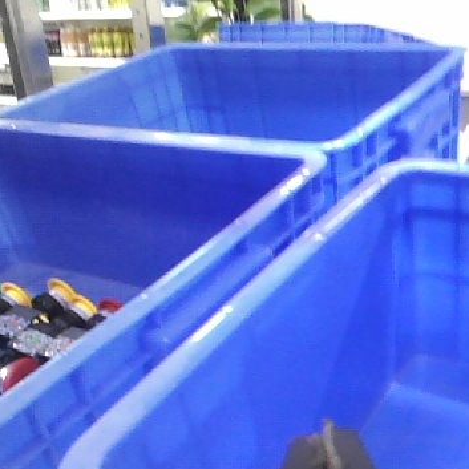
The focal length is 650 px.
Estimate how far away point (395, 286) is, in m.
0.474
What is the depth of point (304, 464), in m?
0.099
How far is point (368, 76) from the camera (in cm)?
77.1
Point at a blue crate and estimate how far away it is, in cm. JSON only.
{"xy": [294, 93], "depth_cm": 83.4}
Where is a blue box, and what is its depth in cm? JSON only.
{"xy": [158, 222], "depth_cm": 59.5}
